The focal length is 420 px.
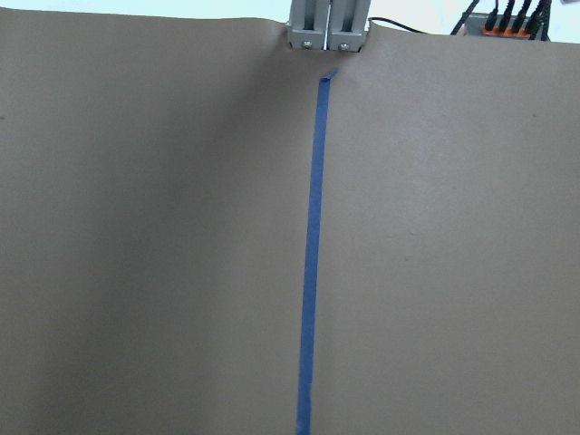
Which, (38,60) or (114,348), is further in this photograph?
(38,60)

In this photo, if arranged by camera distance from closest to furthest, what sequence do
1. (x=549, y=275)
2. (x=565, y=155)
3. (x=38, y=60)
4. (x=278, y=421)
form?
(x=278, y=421) → (x=549, y=275) → (x=565, y=155) → (x=38, y=60)

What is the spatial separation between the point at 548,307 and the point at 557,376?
0.160 ft

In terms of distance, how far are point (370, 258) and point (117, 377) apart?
20.6 cm

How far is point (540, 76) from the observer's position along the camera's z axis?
0.381 m

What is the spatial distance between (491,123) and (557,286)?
0.477ft

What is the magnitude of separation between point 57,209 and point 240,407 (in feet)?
0.699

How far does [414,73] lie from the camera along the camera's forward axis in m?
0.380

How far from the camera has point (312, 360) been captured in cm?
30.1

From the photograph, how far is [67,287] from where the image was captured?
1.055 feet

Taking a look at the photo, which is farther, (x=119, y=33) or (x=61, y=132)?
(x=119, y=33)

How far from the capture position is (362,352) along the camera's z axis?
0.303 metres

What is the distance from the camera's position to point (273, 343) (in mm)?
305

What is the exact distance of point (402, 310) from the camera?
12.32 inches

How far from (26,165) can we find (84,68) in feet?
0.335

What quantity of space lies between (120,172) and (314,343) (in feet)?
0.691

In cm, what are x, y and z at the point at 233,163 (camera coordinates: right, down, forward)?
(-4.9, -4.4, 35.2)

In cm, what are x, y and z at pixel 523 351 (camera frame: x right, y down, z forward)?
(17.0, 9.9, 30.6)

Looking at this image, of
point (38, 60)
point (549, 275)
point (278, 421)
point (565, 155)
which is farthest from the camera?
point (38, 60)

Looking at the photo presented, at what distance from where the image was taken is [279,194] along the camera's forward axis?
34.2 centimetres

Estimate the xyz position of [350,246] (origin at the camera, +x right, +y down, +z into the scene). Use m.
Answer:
(0.046, 0.023, 0.329)

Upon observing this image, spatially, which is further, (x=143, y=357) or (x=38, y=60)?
(x=38, y=60)

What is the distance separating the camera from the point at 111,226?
1.101 feet
